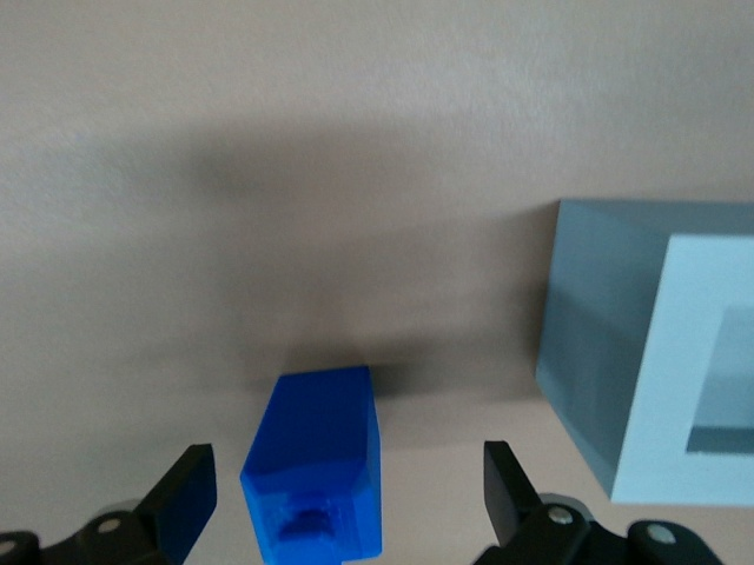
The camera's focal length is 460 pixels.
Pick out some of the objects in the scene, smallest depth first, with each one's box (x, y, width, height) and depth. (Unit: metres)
blue plastic block: [536, 200, 218, 305]; 0.132 m
blue plastic block: [240, 367, 142, 198]; 0.156 m

